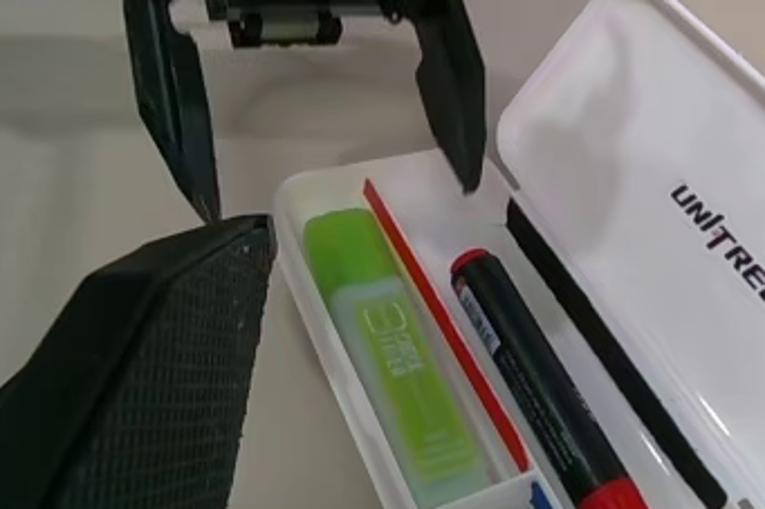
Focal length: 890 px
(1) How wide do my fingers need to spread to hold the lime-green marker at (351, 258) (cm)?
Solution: 2.2 cm
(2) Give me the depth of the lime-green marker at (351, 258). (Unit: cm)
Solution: 30.0 cm
